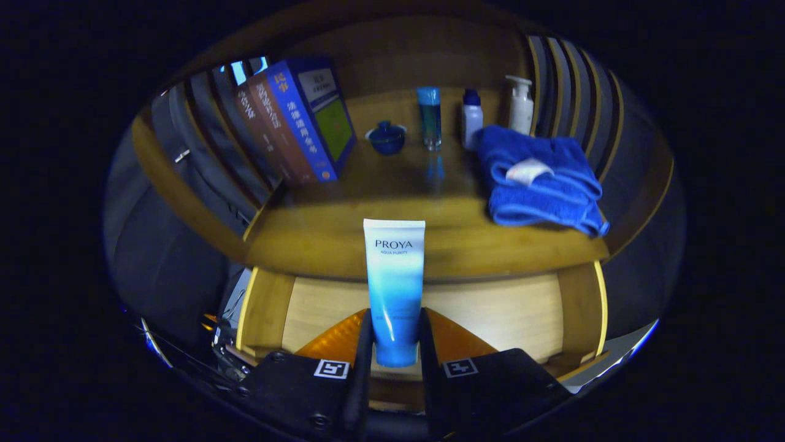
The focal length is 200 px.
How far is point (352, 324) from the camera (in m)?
0.111
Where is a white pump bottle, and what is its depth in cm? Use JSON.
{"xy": [520, 104], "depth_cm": 23.3}
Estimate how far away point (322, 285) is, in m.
0.308
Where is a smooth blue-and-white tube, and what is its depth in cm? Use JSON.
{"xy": [395, 288], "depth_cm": 11.6}
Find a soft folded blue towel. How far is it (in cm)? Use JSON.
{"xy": [539, 178], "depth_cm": 17.4}
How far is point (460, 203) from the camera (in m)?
0.252
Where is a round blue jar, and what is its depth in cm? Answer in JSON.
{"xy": [386, 138], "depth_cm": 30.5}
